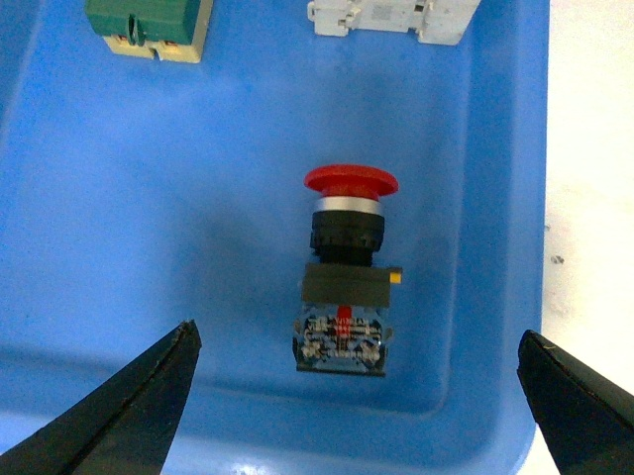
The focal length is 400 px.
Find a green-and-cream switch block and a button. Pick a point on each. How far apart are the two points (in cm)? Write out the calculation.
Green-and-cream switch block: at (150, 20), depth: about 16.7 cm
Button: at (347, 278), depth: about 14.4 cm
Difference in the image plane: about 13.6 cm
Depth difference = 16.7 - 14.4 = 2.3 cm
Straight-line distance = sqrt(difference in the image plane^2 + depth difference^2) = sqrt(13.6^2 + 2.3^2) = 13.8 cm
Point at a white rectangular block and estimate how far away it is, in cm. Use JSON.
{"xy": [391, 15], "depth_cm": 18.9}
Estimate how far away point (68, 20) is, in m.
0.198
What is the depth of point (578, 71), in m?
0.203
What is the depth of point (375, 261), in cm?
17.8
